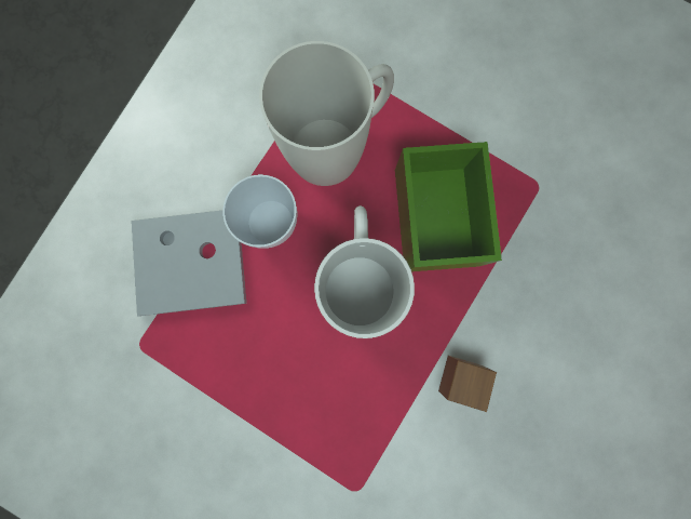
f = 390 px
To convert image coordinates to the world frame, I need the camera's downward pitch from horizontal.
84 deg
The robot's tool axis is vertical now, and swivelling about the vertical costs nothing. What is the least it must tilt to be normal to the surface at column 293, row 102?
86 deg
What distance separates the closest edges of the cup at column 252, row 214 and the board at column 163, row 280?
0.8 cm
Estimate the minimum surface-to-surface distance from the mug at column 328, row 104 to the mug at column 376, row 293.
4.0 cm
